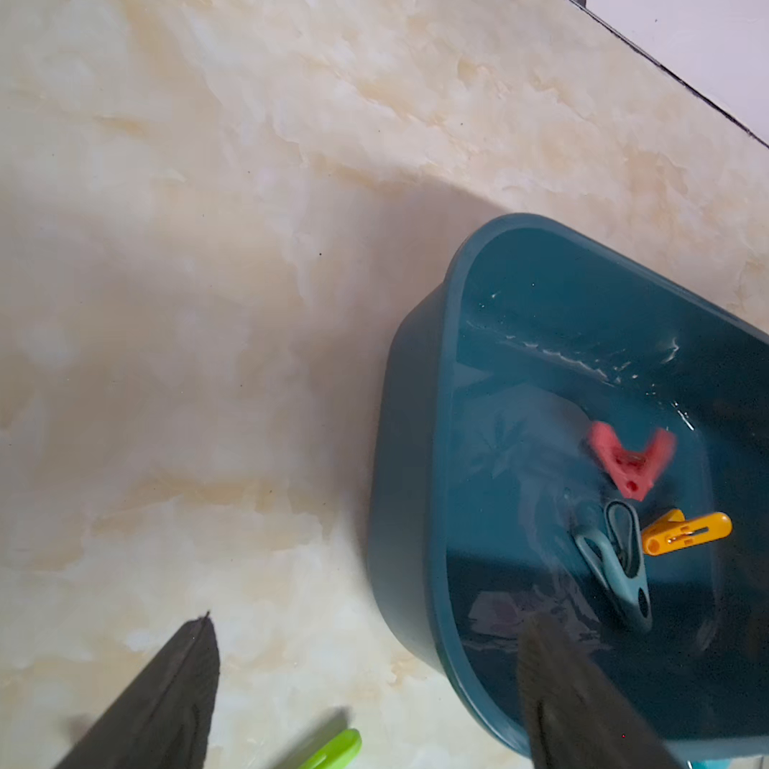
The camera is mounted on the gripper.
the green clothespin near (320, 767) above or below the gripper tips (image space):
below
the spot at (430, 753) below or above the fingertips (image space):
below
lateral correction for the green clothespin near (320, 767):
left
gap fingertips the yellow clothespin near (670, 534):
0.220 metres
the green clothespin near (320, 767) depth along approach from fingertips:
0.023 metres
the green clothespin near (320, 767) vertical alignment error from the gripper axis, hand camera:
0.087 metres down
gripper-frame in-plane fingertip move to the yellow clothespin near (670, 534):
0.159 metres right and 0.090 metres down
